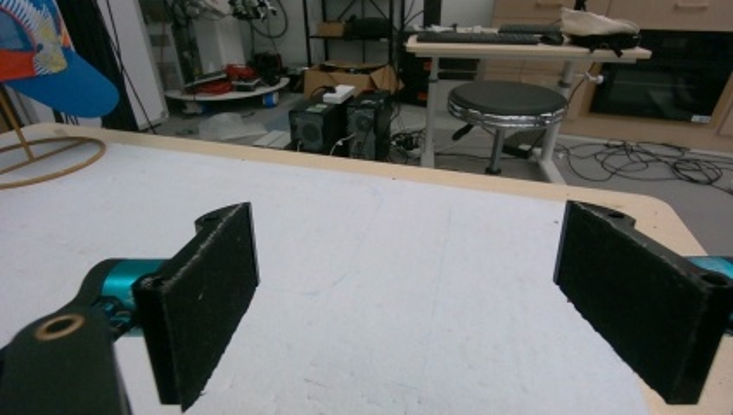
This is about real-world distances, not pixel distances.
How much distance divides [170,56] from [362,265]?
3042 mm

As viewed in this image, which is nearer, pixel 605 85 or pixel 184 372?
pixel 184 372

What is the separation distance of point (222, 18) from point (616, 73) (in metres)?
2.555

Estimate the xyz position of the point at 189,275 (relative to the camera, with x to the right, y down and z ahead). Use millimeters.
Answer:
(-33, 13, 69)

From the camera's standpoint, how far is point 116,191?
0.418m

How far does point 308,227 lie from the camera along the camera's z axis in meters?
0.356

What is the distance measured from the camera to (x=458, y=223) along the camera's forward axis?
35.8 cm

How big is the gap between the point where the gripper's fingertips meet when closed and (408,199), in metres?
0.288

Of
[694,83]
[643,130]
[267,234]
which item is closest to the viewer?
[267,234]

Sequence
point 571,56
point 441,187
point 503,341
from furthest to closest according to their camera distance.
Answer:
1. point 571,56
2. point 441,187
3. point 503,341

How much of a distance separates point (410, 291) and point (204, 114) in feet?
9.578

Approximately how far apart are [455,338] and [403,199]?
0.181 meters

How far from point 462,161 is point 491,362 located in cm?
188.8

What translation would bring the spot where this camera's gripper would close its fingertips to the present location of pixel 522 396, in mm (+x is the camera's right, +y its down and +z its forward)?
(79, 100, 97)

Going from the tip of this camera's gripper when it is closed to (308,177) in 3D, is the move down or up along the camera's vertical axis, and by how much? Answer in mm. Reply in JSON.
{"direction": "up", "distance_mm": 41}

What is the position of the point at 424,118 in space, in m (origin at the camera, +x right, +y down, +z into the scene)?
(0.415, -0.634, 2.706)

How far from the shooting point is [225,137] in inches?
93.97

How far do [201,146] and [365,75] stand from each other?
215.5cm

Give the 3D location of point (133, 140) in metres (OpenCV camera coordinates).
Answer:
(-0.348, -0.098, 0.559)

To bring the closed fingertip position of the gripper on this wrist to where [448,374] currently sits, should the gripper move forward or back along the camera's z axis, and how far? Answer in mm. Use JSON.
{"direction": "forward", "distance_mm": 109}

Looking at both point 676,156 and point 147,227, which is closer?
point 147,227

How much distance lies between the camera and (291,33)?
10.567 feet

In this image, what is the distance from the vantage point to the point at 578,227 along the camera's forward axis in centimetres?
9.4

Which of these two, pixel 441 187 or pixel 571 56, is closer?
pixel 441 187

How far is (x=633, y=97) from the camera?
2152 millimetres

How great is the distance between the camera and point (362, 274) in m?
0.298

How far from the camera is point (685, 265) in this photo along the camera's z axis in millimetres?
68
